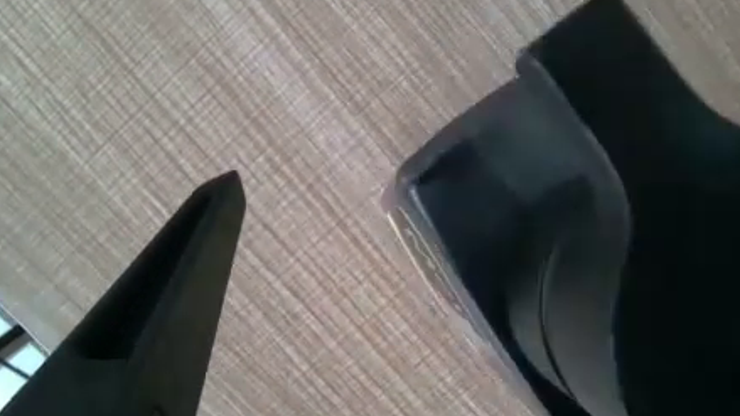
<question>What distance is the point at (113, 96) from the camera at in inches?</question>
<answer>~7.0 inches</answer>
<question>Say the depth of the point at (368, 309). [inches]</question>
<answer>~7.1 inches</answer>
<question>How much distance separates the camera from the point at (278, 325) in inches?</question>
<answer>~7.3 inches</answer>
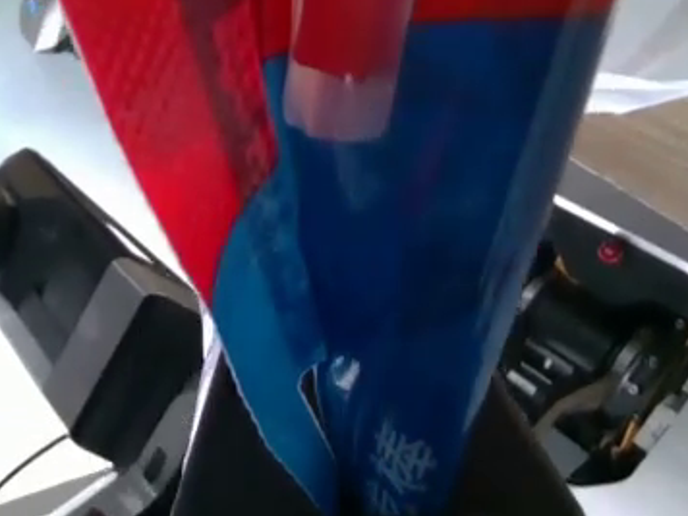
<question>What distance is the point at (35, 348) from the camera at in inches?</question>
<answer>~20.3 inches</answer>
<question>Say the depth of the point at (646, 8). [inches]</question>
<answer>~12.7 inches</answer>
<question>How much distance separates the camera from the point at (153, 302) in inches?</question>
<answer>~18.2 inches</answer>
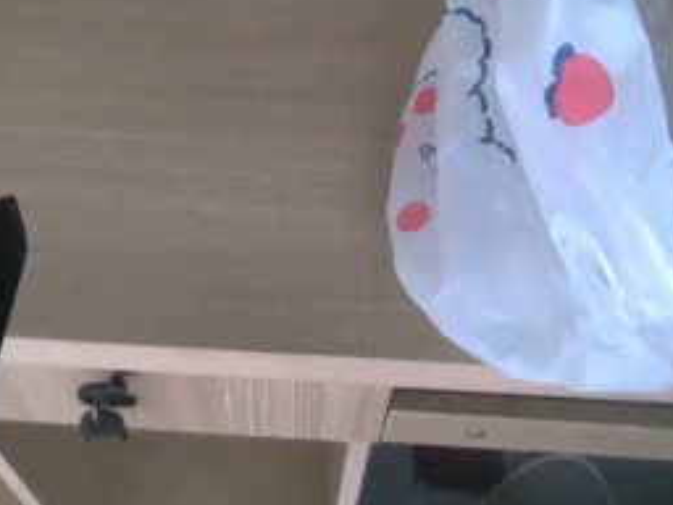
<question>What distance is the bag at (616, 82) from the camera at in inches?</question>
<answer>~13.0 inches</answer>
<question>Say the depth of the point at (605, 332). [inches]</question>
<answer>~13.9 inches</answer>
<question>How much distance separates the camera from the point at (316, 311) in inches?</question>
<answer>~16.8 inches</answer>
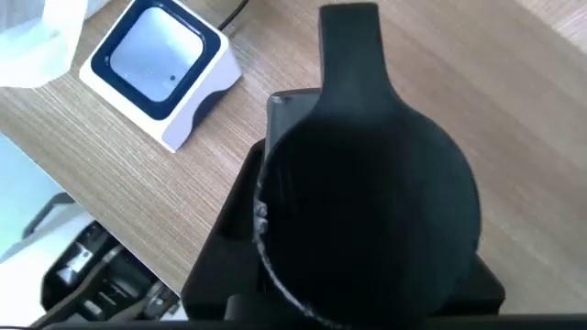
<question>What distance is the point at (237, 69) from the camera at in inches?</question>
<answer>~11.0 inches</answer>
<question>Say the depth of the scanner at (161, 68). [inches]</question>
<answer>~9.8 inches</answer>
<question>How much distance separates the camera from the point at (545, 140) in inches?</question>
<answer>~12.2 inches</answer>
